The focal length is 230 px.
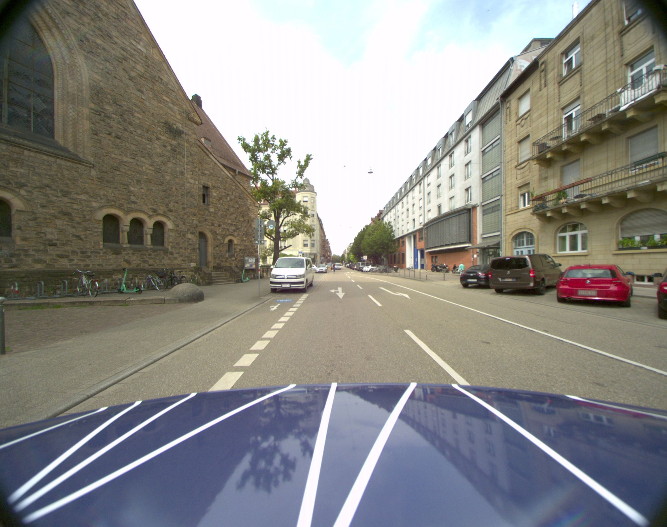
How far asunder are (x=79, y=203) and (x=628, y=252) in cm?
2547

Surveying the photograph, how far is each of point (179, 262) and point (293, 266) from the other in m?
6.90

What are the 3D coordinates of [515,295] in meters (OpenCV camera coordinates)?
(9.08, 1.47, 11.80)

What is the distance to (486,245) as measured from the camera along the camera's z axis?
21.0m

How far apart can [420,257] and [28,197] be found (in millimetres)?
42735

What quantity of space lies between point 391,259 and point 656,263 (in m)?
52.8

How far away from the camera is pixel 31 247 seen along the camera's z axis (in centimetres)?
902

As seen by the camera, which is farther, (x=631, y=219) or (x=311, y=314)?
(x=631, y=219)

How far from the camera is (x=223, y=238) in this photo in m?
18.0

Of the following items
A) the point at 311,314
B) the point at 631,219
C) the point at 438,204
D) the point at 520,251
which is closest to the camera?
the point at 311,314

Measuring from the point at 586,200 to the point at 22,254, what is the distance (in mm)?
25383

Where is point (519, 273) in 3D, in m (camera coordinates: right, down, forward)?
(8.31, 0.36, 10.55)

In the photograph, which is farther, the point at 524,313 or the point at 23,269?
the point at 23,269

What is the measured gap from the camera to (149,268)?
1264 cm

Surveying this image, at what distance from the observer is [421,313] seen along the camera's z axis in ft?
25.4

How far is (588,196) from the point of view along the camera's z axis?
12.6 m

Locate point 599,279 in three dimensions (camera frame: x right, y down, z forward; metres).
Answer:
(9.08, 0.46, 8.04)

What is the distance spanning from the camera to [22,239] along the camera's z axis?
883 centimetres

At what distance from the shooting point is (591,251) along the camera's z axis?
13016 mm

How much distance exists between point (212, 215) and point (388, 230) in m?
40.6

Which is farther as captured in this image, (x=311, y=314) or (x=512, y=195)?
(x=512, y=195)

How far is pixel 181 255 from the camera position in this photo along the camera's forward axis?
14.2 metres

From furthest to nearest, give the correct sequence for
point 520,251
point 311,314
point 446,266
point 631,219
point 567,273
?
1. point 446,266
2. point 520,251
3. point 631,219
4. point 567,273
5. point 311,314
